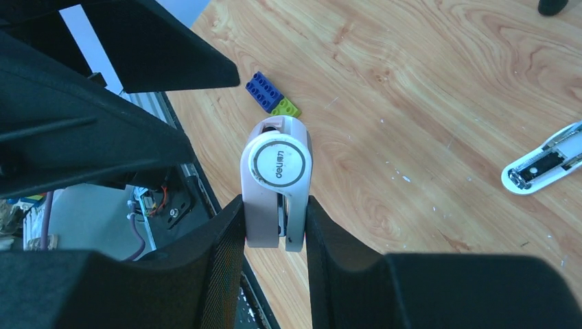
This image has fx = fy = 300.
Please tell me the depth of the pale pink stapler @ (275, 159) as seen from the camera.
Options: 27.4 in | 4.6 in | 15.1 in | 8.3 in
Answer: 4.6 in
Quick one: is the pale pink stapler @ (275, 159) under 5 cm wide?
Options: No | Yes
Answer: Yes
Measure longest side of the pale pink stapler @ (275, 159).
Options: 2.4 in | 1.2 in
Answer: 2.4 in
